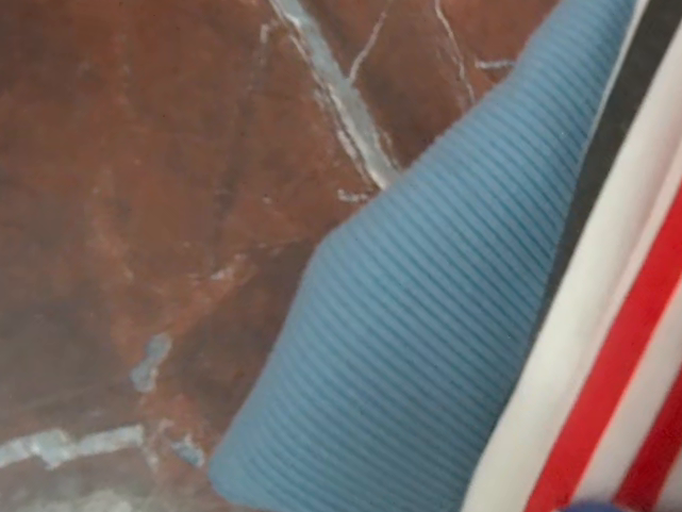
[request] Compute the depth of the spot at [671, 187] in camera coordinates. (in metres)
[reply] About 0.075 m
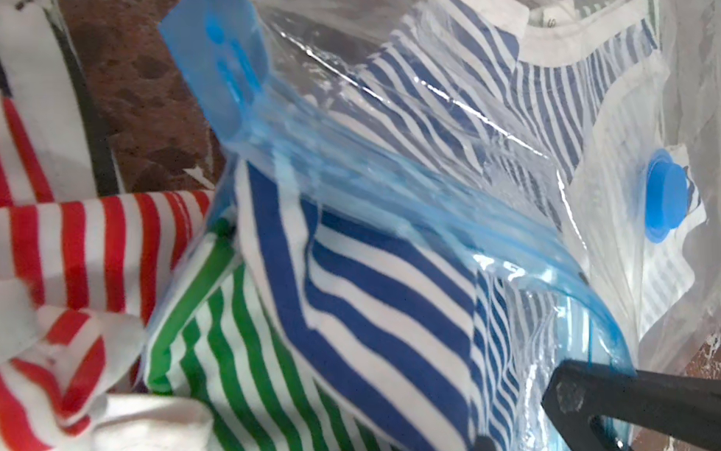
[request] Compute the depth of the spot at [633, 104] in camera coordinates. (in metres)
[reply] About 0.273 m
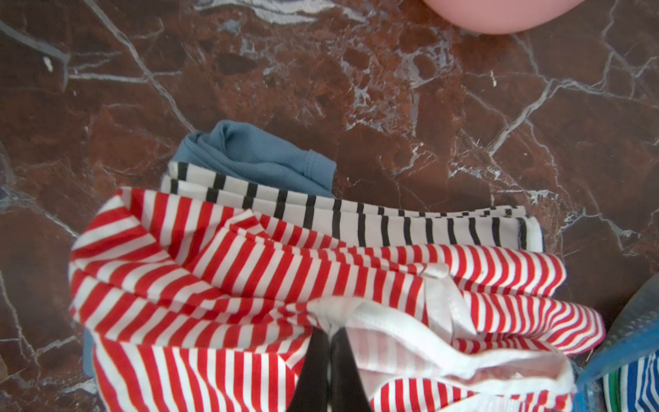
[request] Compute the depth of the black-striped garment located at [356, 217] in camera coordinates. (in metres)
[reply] About 0.162 m
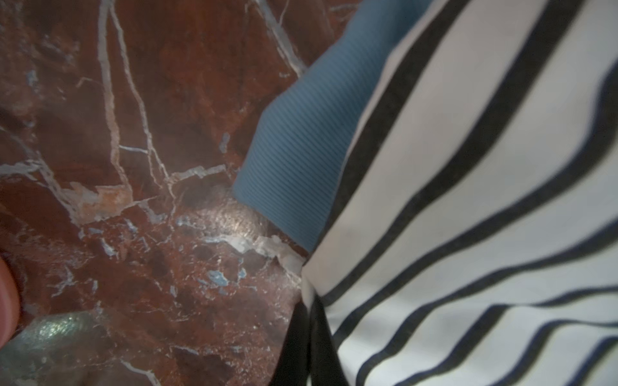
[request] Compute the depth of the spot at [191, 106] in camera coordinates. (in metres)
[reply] About 0.092 m
